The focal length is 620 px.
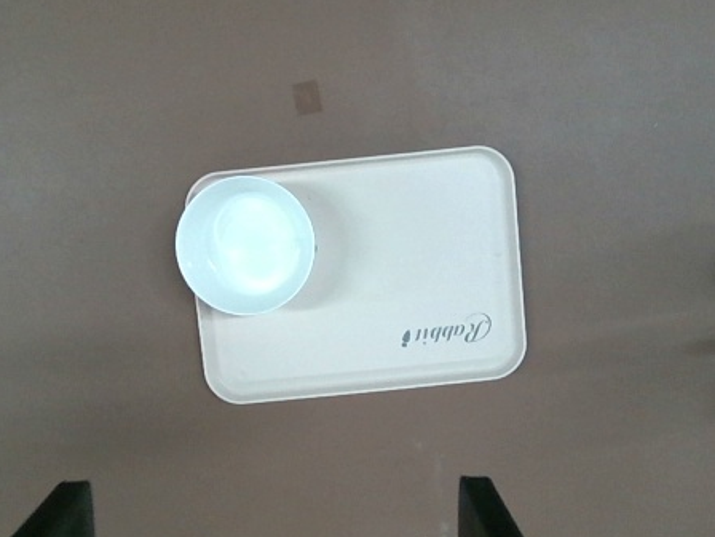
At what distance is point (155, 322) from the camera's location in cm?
58.0

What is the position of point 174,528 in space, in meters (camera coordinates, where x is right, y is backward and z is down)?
(-0.180, -0.601, 0.255)

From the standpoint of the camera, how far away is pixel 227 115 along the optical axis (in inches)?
22.28

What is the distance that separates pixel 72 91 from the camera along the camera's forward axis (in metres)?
0.555

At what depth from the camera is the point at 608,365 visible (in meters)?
0.610

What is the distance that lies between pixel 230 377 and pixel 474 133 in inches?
12.83

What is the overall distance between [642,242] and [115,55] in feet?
1.719

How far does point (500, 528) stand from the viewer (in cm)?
12.6

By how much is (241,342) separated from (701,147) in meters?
0.470

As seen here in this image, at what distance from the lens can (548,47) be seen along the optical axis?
1.894 feet

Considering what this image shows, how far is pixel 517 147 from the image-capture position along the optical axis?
0.585 m

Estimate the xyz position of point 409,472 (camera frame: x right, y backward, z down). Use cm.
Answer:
(5.0, -60.8, 19.8)

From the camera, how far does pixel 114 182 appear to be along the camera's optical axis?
22.27 inches

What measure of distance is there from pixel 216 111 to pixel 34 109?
6.73 inches

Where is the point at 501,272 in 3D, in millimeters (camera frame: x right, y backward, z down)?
(135, -594, 4)

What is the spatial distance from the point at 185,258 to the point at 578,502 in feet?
1.459

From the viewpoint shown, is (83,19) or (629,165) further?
(629,165)

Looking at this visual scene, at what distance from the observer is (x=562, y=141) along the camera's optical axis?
587 millimetres

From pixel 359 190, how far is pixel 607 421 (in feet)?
1.072
